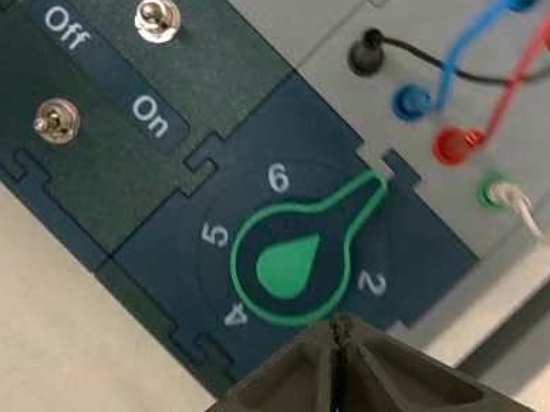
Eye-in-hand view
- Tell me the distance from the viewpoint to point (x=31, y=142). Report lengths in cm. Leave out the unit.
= 23.2
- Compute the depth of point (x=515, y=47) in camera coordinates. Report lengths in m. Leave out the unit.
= 0.217
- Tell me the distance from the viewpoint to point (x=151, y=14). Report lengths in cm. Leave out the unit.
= 22.7
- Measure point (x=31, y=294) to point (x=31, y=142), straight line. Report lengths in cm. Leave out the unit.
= 12.2
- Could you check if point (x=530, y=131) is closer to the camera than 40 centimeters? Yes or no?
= yes
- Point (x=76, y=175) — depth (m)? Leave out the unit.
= 0.231
